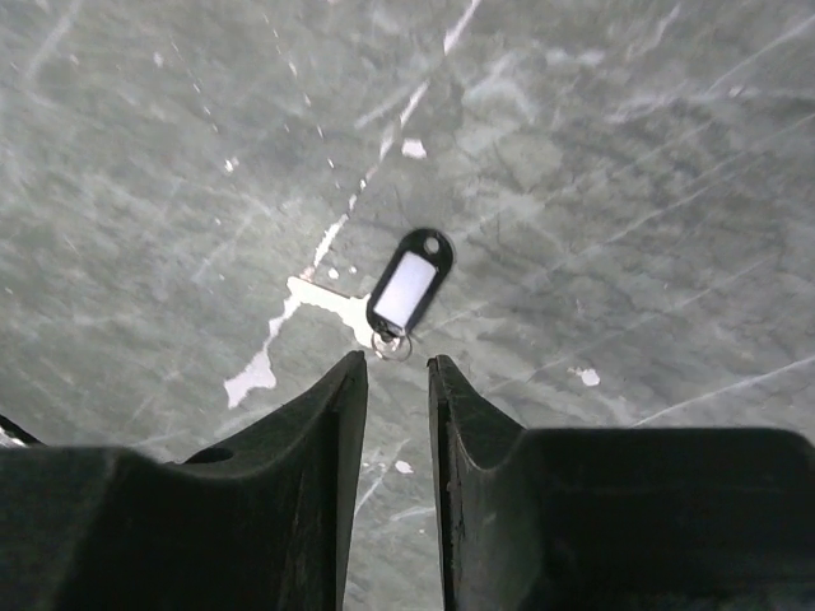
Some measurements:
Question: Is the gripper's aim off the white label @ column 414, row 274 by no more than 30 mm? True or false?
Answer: true

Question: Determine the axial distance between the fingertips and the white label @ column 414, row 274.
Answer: 5.2 cm

